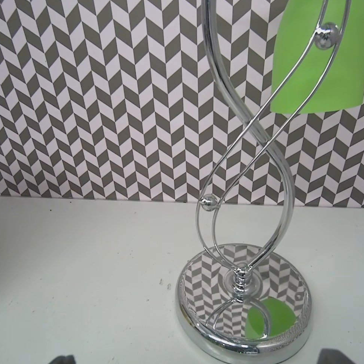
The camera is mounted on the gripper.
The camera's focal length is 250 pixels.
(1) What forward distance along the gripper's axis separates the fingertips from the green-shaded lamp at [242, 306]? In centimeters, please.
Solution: About 12.6cm.
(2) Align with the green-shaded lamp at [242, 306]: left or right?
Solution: I'm going with right.
